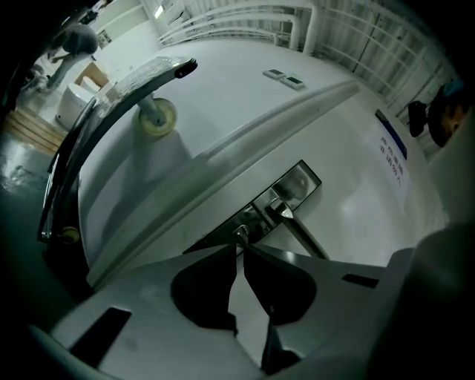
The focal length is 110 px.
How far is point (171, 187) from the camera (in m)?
0.249
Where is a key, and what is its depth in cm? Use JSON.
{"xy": [240, 233], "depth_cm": 19.4}
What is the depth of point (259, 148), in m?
0.252
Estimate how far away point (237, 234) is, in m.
0.195
